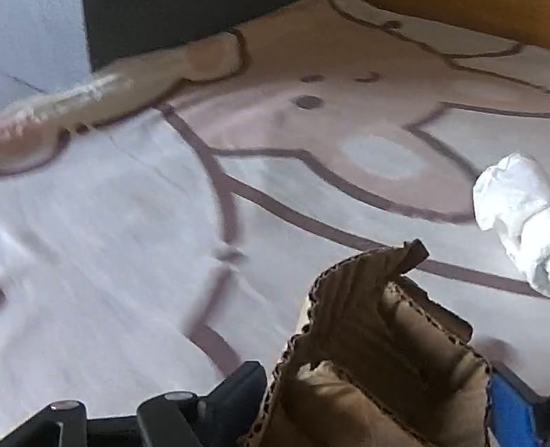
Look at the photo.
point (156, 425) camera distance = 3.6 in
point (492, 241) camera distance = 11.0 in
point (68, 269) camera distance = 10.7 in
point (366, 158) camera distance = 13.9 in
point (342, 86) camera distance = 17.7 in
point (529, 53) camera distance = 19.4 in
